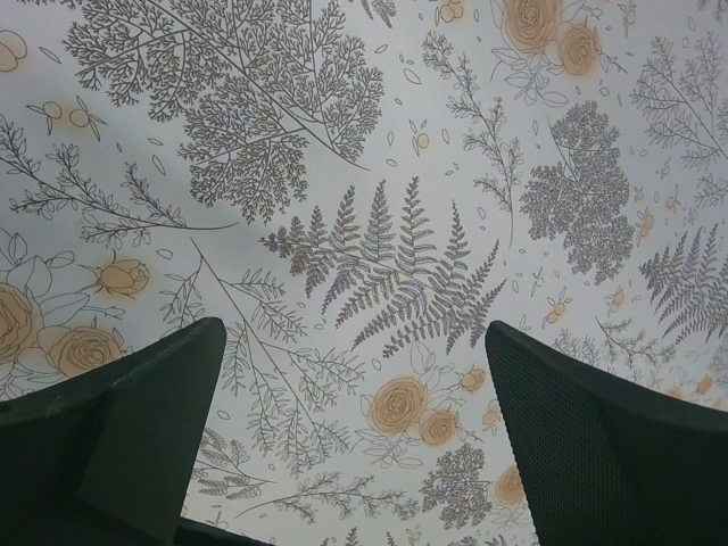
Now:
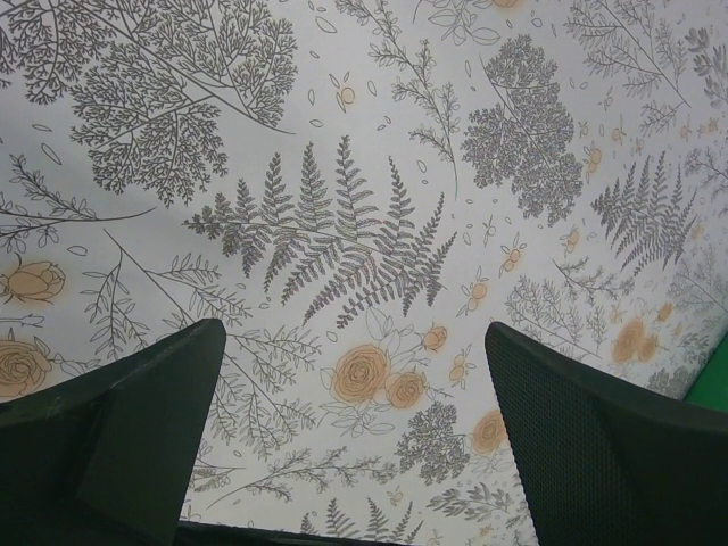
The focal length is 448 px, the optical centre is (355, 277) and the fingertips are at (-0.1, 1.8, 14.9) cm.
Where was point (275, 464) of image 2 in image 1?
[305, 483]
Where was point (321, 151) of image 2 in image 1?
[392, 189]
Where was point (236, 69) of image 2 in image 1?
[327, 108]
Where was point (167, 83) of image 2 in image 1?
[267, 114]
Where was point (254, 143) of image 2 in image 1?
[333, 175]
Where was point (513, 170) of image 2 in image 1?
[567, 225]
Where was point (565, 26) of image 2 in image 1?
[631, 97]
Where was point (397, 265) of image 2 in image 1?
[446, 304]
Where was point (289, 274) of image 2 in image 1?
[346, 300]
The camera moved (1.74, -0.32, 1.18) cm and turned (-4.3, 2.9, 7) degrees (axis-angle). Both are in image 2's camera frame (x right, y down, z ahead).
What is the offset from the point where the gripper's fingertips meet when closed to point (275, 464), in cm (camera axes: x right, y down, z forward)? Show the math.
In image 1: (305, 483)
Lens distortion: small
Without the rotation = (305, 483) rotated by (4.3, -2.9, -7) degrees = (307, 450)
Disparity in x = 307 − 275 = 32 px
Pixels from centre = 307 − 355 = -48 px
Depth = (focal length × move right − pixels from centre × move ahead) / disparity = (448 × 1.74 − (-48) × 1.18) / 32 = (779.52 − (-56.64)) / 32 = 836.16 / 32 = 26.1 cm
Right of the camera ≈ -4.7 cm
Down from the camera ≈ 11.1 cm
Offset = (right, down, depth) − fingertips = (-4.7, 11.1, 26.1) − (-0.1, 1.8, 14.9) = (-4.6, 9.3, 11.2) cm
Between the fingers? no
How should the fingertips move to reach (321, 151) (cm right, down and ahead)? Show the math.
In image 1: (392, 189)
Lens distortion: small
Without the rotation = (392, 189) rotated by (4.3, -2.9, -7) degrees = (357, 151)
Disparity in x = 357 − 321 = 36 px
Pixels from centre = 357 − 355 = 2 px
Depth = (focal length × move right − pixels from centre × move ahead) / disparity = (448 × 1.74 − 2 × 1.18) / 36 = (779.52 − 2.36) / 36 = 777.16 / 36 = 21.6 cm
Right of the camera = (x − centre x) × depth / focal length = (321 − 355) × 21.6 / 448 = -1.6 cm
Down from the camera = (y − centre y) × depth / focal length = (151 − 277) × 21.6 / 448 = -6.1 cm
Offset = (right, down, depth) − fingertips = (-1.6, -6.1, 21.6) − (-0.1, 1.8, 14.9) = (-1.5, -7.9, 6.7) cm
Between the fingers? no
